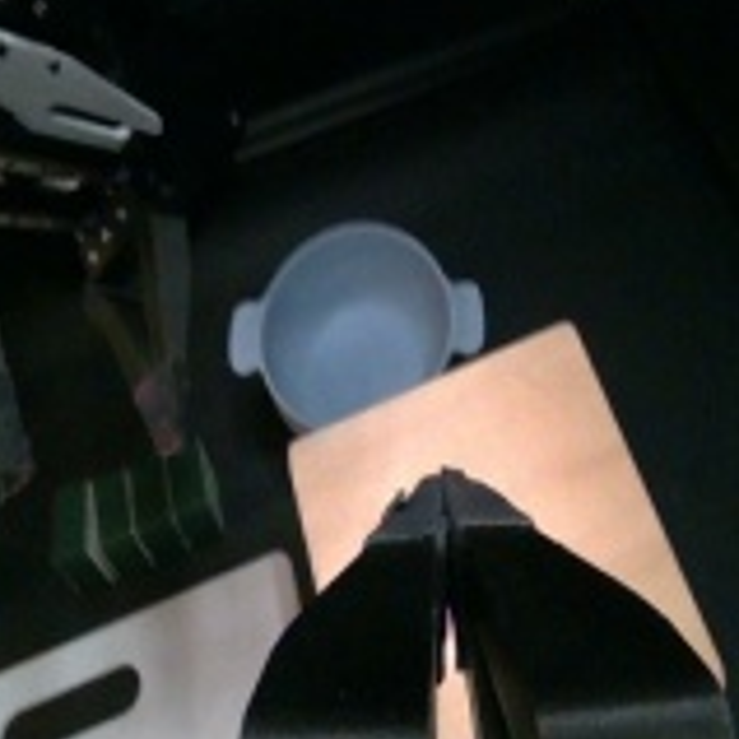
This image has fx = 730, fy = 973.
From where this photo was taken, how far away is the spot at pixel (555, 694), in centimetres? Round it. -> 7 centimetres
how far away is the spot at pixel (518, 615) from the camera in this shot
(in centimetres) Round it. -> 9 centimetres
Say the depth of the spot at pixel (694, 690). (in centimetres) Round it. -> 7 centimetres
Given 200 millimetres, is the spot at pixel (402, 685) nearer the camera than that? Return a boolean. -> True
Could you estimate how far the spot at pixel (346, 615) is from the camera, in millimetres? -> 90 millimetres
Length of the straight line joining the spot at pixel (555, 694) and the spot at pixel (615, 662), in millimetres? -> 8 millimetres
